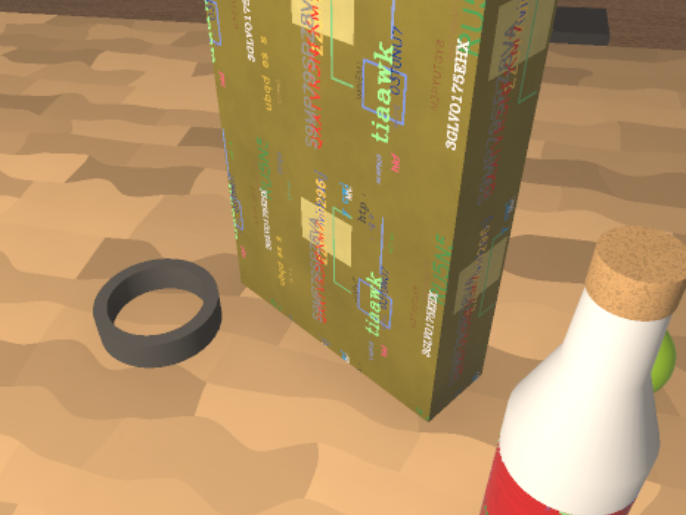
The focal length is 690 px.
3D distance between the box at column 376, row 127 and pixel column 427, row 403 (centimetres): 19
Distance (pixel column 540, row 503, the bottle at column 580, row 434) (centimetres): 4
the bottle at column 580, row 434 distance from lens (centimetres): 27
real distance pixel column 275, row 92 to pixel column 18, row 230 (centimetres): 35
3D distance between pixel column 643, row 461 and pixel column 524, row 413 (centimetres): 5
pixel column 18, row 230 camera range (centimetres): 62
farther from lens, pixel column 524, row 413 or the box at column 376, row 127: box at column 376, row 127
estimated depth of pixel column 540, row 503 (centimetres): 30
